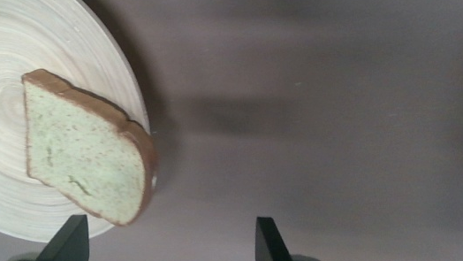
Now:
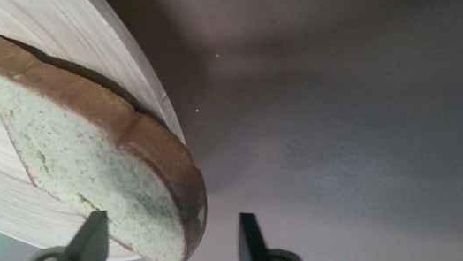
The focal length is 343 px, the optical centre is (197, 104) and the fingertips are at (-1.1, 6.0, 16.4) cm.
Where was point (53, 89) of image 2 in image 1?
[84, 102]
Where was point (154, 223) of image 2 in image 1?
[125, 186]
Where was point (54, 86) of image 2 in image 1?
[84, 101]
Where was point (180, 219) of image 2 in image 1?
[144, 178]
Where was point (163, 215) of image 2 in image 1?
[133, 178]
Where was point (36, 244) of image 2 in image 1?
[5, 231]
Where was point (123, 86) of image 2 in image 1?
[121, 107]
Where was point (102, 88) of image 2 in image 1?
[110, 105]
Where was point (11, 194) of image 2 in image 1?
out of view
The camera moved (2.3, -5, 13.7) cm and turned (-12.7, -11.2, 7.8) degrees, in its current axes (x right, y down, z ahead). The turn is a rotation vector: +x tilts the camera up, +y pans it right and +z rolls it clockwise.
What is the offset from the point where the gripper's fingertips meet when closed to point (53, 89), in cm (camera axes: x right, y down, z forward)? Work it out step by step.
In image 1: (84, 102)
Lens distortion: small
Without the rotation = (84, 102) rotated by (12.7, 11.2, -7.8) degrees = (149, 37)
Disparity in x = 149 - 53 = 96 px
Pixels from centre = 149 - 197 = -48 px
Depth = (focal length · move right - pixels from centre · move ahead) / disparity = (343 · 2.3 - (-48) · 13.7) / 96 = (788.9 - (-657.6)) / 96 = 1446.5 / 96 = 15.1 cm
Right of the camera = (x - centre x) · depth / focal length = (53 - 197) · 15.1 / 343 = -6.3 cm
Down from the camera = (y - centre y) · depth / focal length = (89 - 104) · 15.1 / 343 = -0.7 cm
Offset = (right, down, depth) - fingertips = (-6.3, -0.7, 15.1) - (-1.1, 6.0, 16.4) = (-5.2, -6.7, -1.3) cm
Would the fingertips close on that exact spot? no
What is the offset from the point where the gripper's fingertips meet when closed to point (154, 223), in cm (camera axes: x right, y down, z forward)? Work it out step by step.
In image 1: (125, 186)
Lens distortion: small
Without the rotation = (125, 186) rotated by (12.7, 11.2, -7.8) degrees = (200, 112)
Disparity in y = 112 - 223 = -111 px
Pixels from centre = 112 - 104 = 8 px
Depth = (focal length · move down - pixels from centre · move ahead) / disparity = (343 · (-5) - 8 · 13.7) / (-111) = (-1715 - 109.6) / (-111) = -1824.6 / (-111) = 16.4 cm
Right of the camera = (x - centre x) · depth / focal length = (154 - 197) · 16.4 / 343 = -2.1 cm
Down from the camera = (y - centre y) · depth / focal length = (223 - 104) · 16.4 / 343 = 5.7 cm
Offset = (right, down, depth) - fingertips = (-2.1, 5.7, 16.4) - (-1.1, 6.0, 16.4) = (-1.0, -0.3, 0.0) cm
Would the fingertips close on that exact spot? yes
